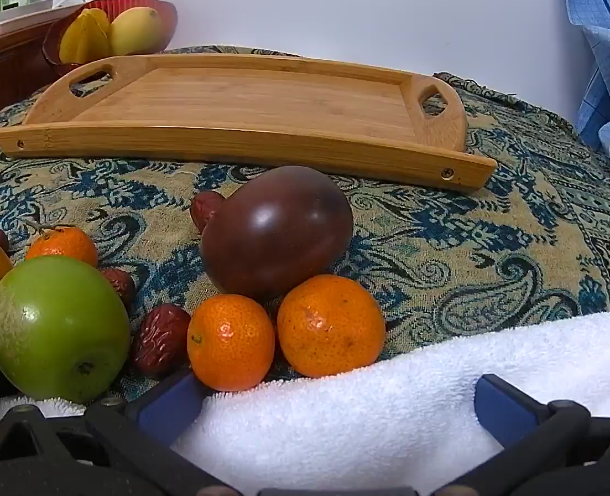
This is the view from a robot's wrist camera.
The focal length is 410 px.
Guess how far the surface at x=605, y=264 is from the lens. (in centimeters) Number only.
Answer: 21.9
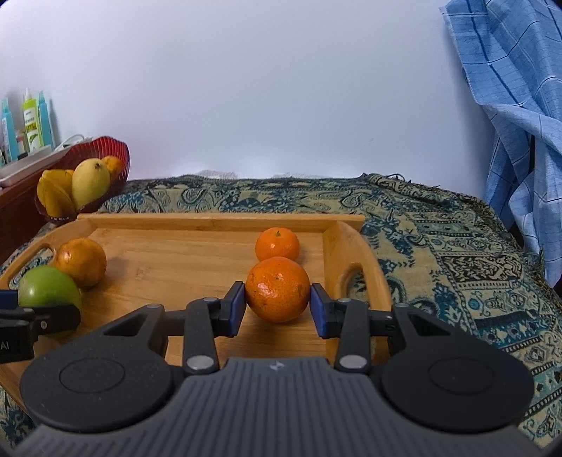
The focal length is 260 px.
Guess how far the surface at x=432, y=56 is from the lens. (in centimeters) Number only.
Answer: 38.2
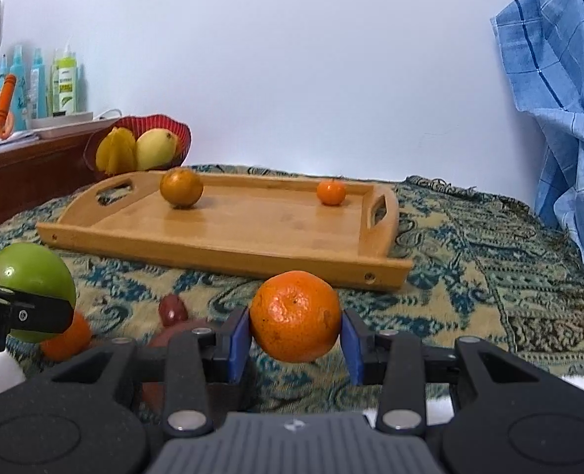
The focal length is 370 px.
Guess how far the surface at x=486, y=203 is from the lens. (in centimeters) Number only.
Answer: 55.7
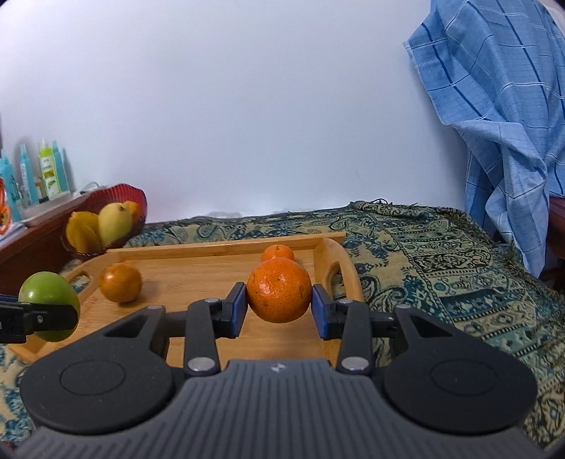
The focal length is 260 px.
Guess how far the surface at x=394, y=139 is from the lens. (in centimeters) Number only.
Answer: 55.4
